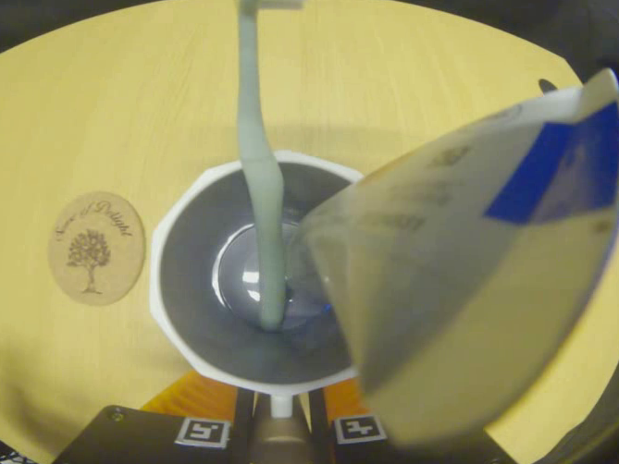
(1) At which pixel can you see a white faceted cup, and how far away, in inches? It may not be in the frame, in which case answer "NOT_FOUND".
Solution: (204, 341), 3.2 inches
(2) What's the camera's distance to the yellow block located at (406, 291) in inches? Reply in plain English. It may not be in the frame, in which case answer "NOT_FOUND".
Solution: NOT_FOUND
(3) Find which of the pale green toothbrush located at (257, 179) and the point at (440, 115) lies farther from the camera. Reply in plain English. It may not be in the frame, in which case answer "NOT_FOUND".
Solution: Between the pale green toothbrush located at (257, 179) and the point at (440, 115), the one lying at greater depth is the point at (440, 115).
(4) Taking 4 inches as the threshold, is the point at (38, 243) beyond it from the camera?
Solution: Yes.
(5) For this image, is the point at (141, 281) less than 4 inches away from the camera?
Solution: No.
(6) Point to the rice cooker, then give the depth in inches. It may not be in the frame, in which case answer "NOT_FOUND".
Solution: NOT_FOUND
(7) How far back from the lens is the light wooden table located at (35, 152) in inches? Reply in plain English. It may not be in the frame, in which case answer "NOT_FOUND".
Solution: In camera coordinates, the light wooden table located at (35, 152) has a depth of 7.2 inches.
